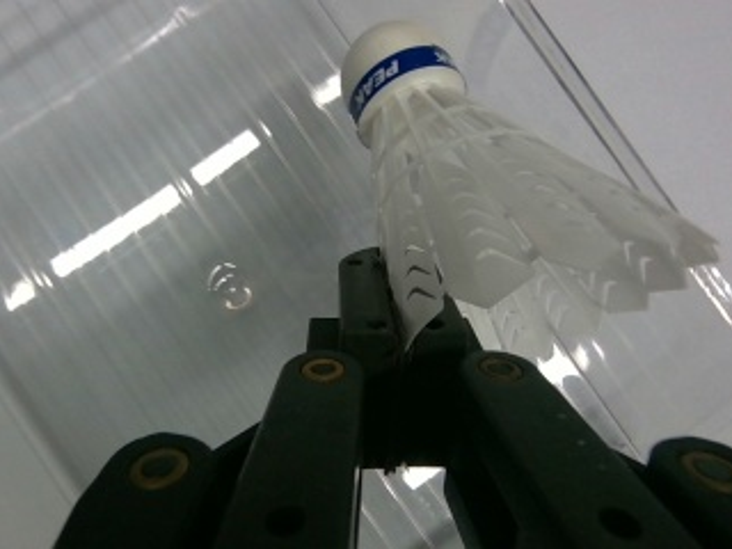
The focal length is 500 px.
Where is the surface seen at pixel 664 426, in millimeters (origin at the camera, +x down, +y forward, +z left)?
(50, 169, -98)

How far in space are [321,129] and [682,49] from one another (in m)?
0.128

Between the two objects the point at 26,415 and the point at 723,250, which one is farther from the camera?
the point at 723,250

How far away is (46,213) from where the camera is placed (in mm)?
149

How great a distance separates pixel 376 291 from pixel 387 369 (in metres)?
0.019

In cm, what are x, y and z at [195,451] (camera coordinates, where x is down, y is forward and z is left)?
(2.2, 5.9, 2.1)

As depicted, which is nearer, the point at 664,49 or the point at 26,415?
the point at 26,415

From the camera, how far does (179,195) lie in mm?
154

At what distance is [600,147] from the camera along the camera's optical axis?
171mm

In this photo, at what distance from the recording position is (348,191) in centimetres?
16.1

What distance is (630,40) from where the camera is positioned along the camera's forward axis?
17.4cm

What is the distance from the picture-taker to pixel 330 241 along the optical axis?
159mm

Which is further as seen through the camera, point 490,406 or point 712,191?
point 712,191

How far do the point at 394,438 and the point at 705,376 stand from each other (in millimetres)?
139

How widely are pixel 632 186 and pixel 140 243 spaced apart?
16.2 centimetres

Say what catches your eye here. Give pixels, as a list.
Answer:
- blue-banded cork [399, 69]

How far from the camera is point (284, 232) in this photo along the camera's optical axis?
158 millimetres

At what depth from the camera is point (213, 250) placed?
0.508 feet
